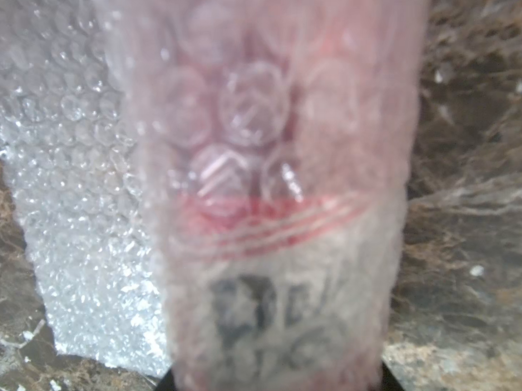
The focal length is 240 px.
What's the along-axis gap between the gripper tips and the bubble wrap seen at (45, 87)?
2.0in
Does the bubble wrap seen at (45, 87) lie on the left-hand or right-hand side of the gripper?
Left
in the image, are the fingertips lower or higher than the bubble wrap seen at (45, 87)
Lower
